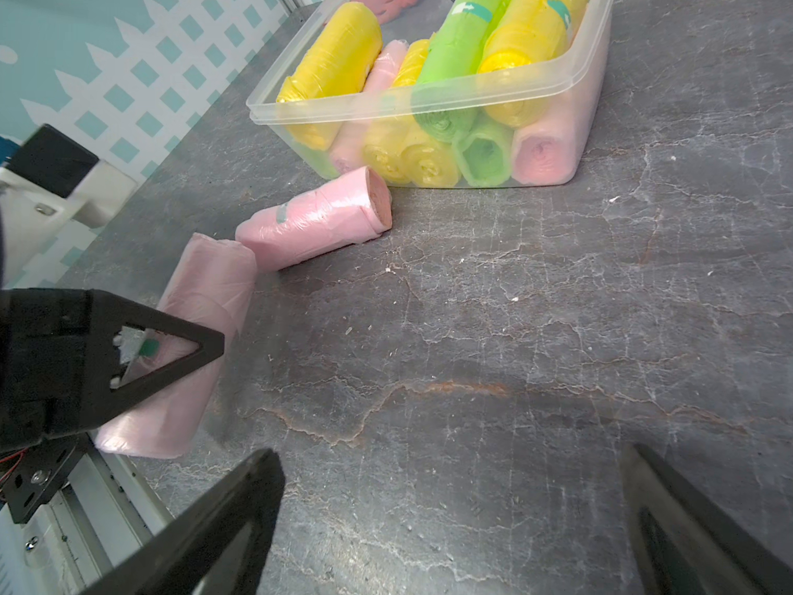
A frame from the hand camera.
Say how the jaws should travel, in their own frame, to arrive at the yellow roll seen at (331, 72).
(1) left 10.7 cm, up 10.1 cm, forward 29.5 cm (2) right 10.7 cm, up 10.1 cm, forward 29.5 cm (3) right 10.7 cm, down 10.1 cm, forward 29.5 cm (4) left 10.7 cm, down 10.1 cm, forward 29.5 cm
1
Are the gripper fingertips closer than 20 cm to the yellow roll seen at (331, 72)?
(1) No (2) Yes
1
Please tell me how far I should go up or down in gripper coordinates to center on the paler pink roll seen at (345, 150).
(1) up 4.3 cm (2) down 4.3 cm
1
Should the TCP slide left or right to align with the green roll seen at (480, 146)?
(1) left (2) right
2
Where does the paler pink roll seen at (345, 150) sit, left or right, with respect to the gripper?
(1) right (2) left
2
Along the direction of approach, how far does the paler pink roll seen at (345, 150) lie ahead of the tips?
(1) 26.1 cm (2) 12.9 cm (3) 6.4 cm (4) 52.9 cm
1
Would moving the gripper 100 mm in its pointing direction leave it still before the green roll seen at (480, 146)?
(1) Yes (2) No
1
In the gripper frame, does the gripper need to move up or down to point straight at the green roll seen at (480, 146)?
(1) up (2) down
1
